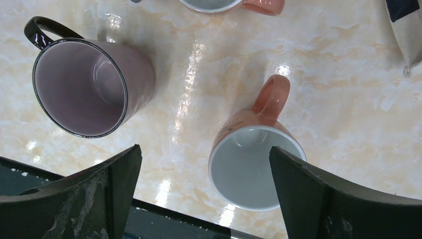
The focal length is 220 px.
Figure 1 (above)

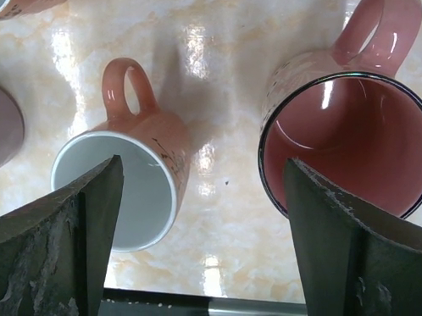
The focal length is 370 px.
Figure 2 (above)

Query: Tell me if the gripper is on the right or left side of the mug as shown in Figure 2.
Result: right
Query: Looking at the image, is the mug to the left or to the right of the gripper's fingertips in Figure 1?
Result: left
